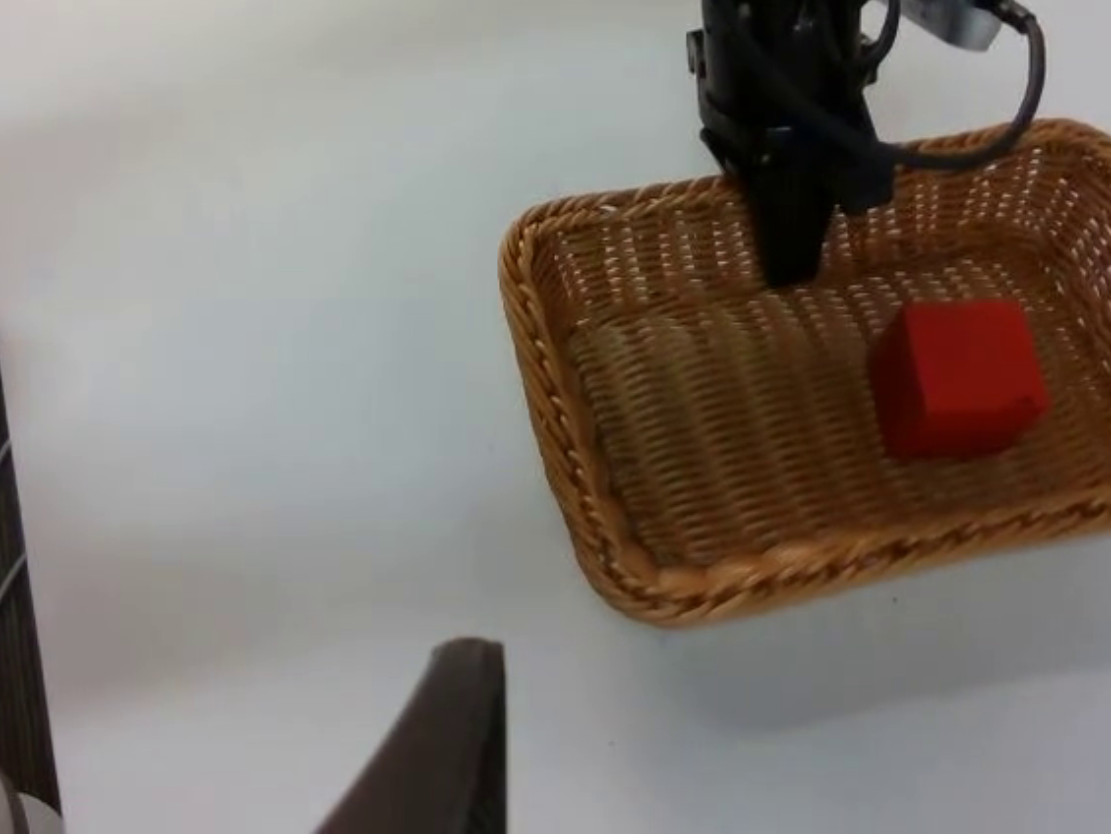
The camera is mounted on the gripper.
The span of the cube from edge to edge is 6.9 centimeters.
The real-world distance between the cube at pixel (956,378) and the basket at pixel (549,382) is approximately 16.1 centimeters.
